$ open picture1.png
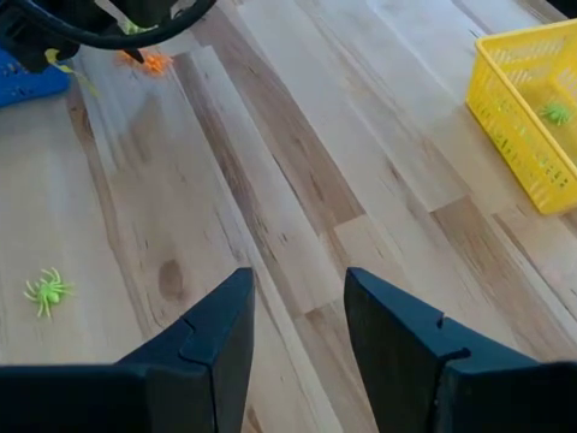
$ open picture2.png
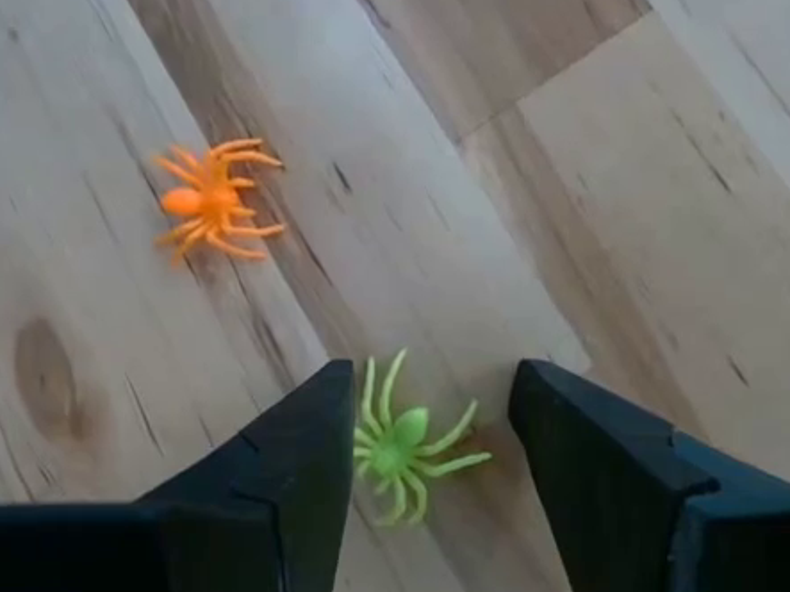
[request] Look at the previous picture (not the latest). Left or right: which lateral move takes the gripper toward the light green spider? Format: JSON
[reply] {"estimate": "right"}
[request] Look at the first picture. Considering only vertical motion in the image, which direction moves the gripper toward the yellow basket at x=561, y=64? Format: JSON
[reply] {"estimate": "up"}
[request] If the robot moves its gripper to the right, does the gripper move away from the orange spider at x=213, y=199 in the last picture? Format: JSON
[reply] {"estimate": true}
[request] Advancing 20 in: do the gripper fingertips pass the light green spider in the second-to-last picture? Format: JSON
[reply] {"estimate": true}
